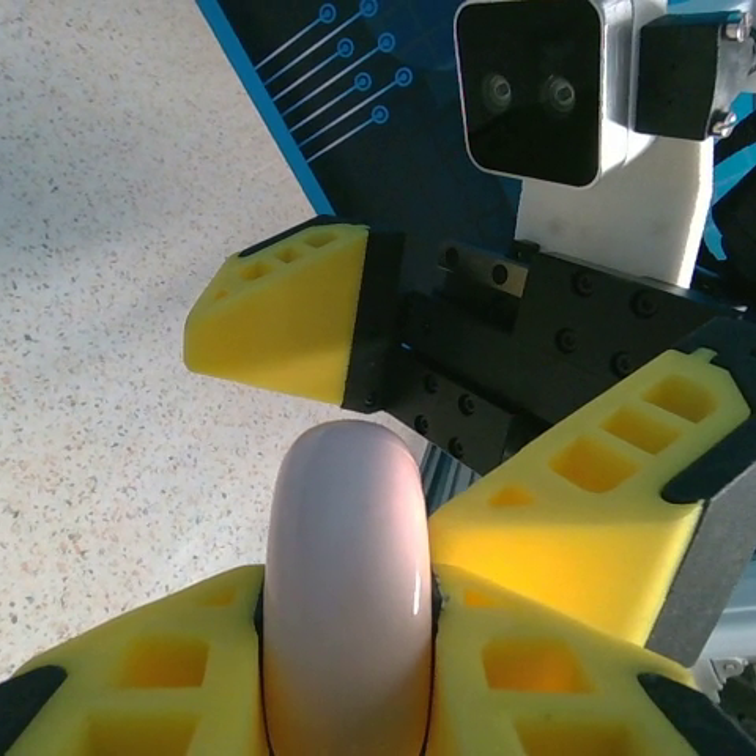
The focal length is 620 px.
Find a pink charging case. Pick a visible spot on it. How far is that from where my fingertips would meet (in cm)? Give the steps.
Where the fingertips would meet: at (348, 602), depth ≈ 9.3 cm
Pink charging case: at (348, 581), depth ≈ 6.7 cm
Forward = object depth - fingertip depth = 6.7 - 9.3 = -2.6 cm
Right of the fingertips ≈ 0.0 cm
Down from the fingertips ≈ -1.2 cm
Straight-line distance = sqrt(forward^2 + right^2 + down^2) = sqrt((-2.6)^2 + 0.0^2 + (-1.2)^2) = 2.9 cm
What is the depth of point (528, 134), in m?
0.147
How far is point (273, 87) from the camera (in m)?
0.661
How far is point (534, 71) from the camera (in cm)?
13.8
